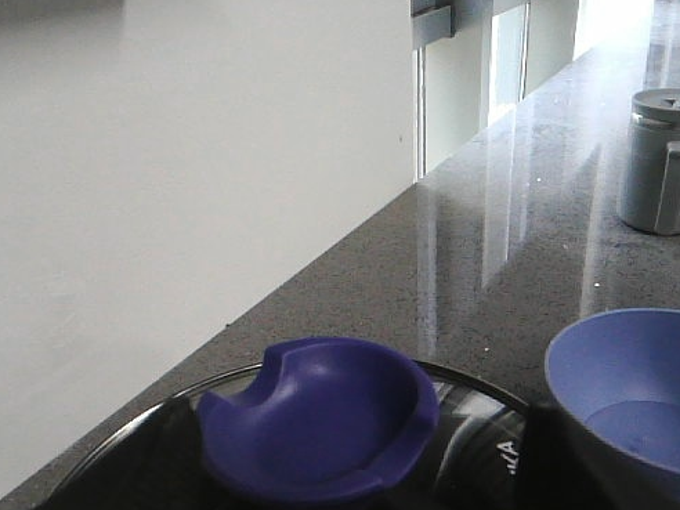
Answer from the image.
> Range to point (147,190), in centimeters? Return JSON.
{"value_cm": 45.1}
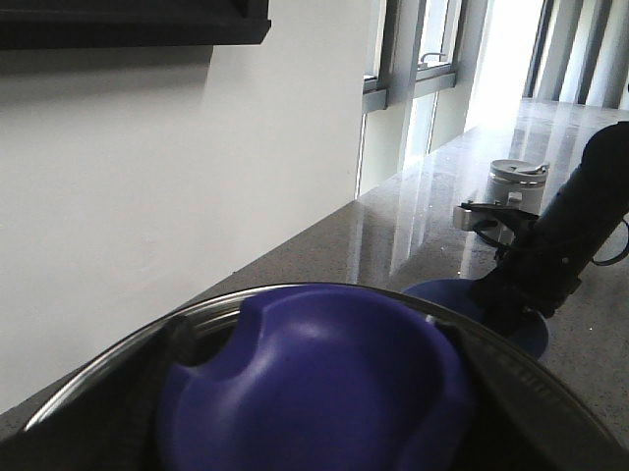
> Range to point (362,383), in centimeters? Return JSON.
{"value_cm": 9.2}
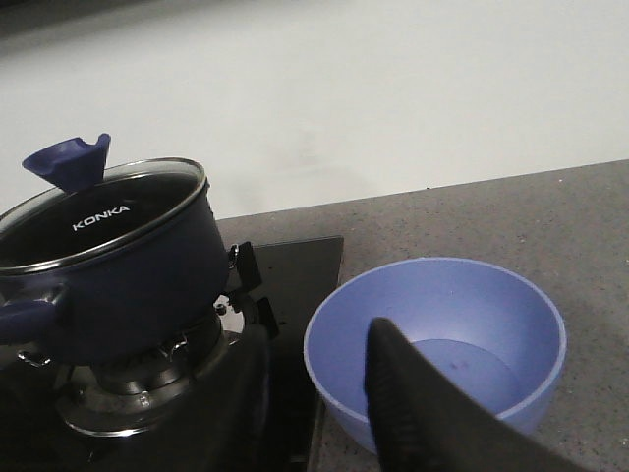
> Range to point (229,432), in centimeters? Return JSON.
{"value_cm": 7.1}
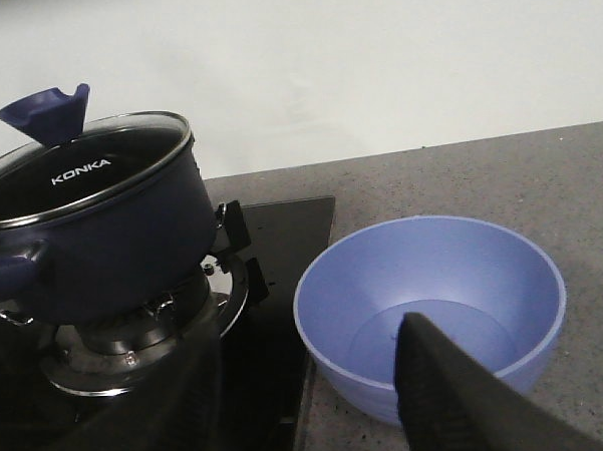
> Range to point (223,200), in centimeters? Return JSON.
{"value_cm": 59.8}
